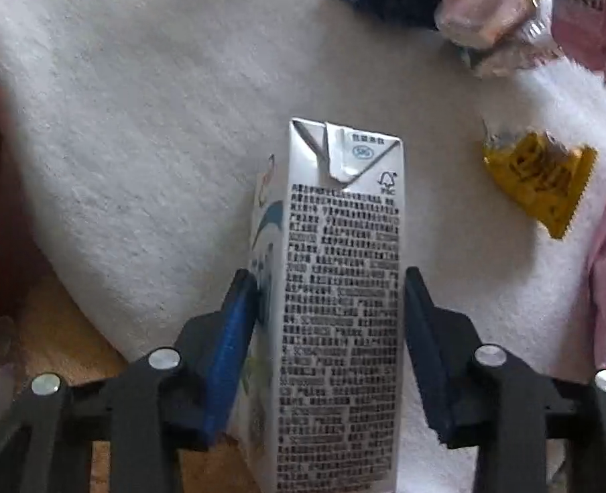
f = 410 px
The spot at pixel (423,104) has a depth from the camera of 7.3in.
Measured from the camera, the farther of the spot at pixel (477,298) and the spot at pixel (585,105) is the spot at pixel (585,105).
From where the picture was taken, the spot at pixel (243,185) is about 6.4in away.
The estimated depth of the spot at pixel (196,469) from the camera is 5.4in.
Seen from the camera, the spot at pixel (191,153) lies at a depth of 6.3in.
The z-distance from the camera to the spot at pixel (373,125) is 7.0in.
